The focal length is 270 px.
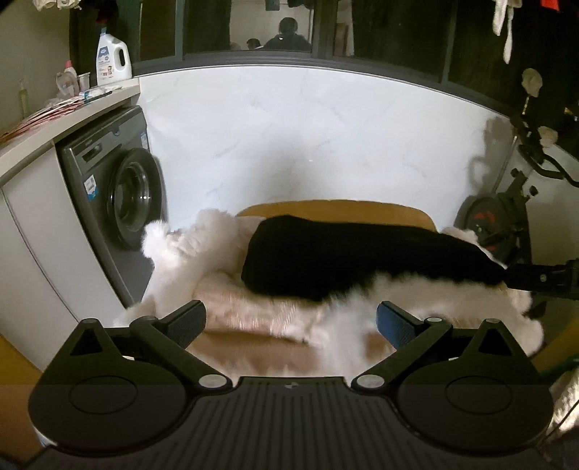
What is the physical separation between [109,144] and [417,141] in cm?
154.5

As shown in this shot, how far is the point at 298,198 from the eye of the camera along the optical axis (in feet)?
5.102

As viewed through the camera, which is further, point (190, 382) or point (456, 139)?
point (456, 139)

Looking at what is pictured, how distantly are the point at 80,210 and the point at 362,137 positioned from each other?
4.460ft

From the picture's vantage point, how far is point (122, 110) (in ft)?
3.245

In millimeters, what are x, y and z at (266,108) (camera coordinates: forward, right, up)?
(1223, -120, 635)

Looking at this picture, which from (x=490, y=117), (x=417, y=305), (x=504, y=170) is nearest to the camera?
(x=417, y=305)

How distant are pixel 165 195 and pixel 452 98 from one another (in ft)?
5.840

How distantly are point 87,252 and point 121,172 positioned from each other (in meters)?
0.364

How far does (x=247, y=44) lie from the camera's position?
3.689 feet

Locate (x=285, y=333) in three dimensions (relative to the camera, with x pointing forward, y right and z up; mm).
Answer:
(168, -3, -63)

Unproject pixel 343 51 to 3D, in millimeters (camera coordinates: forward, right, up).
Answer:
(1156, 279, 978)

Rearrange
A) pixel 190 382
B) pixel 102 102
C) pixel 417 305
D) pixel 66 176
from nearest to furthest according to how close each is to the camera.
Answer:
pixel 190 382 < pixel 417 305 < pixel 66 176 < pixel 102 102

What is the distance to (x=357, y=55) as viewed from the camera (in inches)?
45.96

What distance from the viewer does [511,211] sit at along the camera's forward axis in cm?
112.4

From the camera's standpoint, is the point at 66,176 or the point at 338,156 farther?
the point at 338,156

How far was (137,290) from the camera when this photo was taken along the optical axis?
1159mm

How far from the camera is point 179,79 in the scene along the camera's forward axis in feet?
3.582

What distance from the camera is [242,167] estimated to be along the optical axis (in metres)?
1.411

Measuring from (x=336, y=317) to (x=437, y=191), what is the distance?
171.5cm

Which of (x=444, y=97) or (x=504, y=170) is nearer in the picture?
(x=444, y=97)

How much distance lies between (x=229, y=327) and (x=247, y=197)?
1.399 m

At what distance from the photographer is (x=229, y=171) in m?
1.419
